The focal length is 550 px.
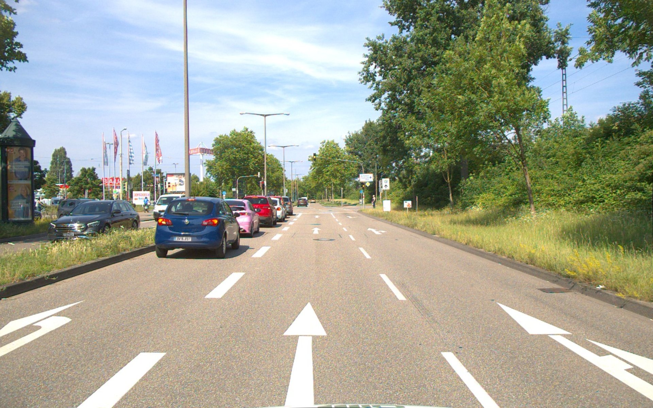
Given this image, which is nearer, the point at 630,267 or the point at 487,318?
the point at 487,318

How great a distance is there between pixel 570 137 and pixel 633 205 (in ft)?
56.7

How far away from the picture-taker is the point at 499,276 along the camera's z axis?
10943mm

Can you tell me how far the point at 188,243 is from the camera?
13235 millimetres

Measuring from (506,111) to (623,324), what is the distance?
46.2 feet

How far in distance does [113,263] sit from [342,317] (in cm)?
719

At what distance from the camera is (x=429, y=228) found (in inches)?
910

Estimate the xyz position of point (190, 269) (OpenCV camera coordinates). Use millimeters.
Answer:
(-2971, 1376, 11586)

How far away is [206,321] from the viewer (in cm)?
673

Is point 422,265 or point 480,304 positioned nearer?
point 480,304

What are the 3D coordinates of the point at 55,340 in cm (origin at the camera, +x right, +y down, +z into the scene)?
(-292, 140, 579)

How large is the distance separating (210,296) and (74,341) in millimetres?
2814

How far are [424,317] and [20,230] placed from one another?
2243 cm

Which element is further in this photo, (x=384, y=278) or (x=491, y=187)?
(x=491, y=187)

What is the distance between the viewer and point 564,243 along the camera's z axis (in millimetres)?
12037

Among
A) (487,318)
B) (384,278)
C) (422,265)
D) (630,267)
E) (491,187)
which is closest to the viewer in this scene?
(487,318)

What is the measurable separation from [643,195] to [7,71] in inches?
945

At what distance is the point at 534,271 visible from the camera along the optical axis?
37.2ft

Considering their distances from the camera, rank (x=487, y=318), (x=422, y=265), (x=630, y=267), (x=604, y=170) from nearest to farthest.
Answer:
(x=487, y=318), (x=630, y=267), (x=422, y=265), (x=604, y=170)

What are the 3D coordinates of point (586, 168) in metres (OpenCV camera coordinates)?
(11.16, -1.33, 24.03)

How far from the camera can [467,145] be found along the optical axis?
21.6m

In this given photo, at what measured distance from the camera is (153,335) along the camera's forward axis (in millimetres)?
6085

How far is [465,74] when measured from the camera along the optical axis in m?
20.9
